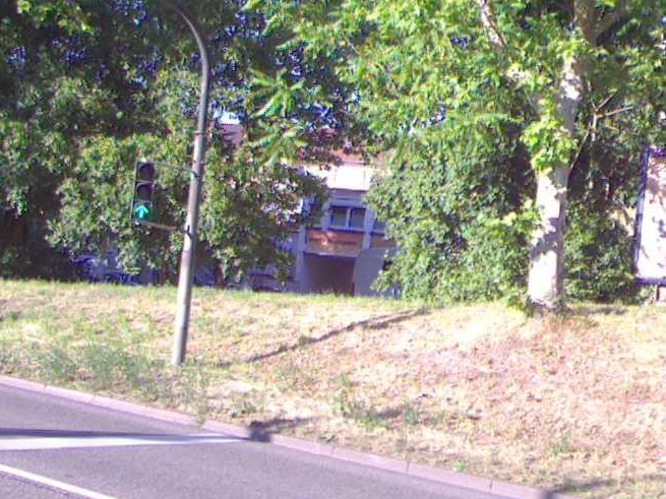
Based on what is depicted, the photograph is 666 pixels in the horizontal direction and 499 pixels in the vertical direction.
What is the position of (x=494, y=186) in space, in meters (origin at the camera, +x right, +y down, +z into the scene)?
(3.44, -1.29, 21.05)

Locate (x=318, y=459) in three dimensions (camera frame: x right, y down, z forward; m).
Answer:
(-0.13, 2.11, 10.46)

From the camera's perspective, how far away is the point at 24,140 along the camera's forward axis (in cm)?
2806

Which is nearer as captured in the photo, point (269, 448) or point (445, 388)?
point (269, 448)

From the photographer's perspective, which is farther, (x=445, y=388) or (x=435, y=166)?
(x=435, y=166)

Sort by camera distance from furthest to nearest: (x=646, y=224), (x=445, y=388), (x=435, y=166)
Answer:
(x=435, y=166) → (x=646, y=224) → (x=445, y=388)

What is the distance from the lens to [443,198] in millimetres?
22518

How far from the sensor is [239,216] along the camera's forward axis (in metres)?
27.5

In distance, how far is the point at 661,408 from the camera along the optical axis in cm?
1242

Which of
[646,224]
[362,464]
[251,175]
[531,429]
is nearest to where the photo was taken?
[362,464]

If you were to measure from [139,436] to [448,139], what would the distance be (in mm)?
9698

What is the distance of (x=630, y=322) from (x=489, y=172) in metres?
6.26

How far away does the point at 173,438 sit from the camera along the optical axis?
10875mm

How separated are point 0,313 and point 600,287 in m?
11.8

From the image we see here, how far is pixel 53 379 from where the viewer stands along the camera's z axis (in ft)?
46.8

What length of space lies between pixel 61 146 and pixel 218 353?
13.7 m

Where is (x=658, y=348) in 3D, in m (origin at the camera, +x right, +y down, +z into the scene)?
(4.81, 1.38, 14.30)

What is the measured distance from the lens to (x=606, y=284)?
20523mm

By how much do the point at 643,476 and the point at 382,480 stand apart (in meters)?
2.86

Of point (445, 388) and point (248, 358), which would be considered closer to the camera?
point (445, 388)

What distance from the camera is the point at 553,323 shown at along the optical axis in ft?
49.3

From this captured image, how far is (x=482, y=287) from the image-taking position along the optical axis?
21.2m

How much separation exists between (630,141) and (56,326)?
1223cm
